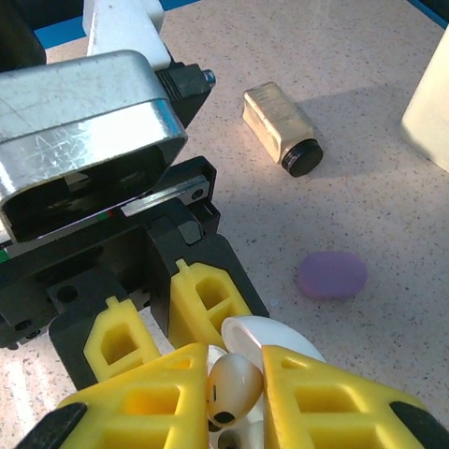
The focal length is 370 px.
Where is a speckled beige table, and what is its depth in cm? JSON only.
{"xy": [416, 309], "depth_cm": 32.8}
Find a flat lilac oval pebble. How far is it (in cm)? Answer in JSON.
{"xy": [332, 274], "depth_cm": 31.9}
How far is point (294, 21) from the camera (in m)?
0.53
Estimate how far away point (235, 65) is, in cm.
48.3
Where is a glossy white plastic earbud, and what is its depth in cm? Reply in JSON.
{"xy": [231, 385], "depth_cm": 8.2}
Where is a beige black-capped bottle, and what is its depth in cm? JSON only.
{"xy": [279, 126], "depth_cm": 37.5}
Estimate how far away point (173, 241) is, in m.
0.13
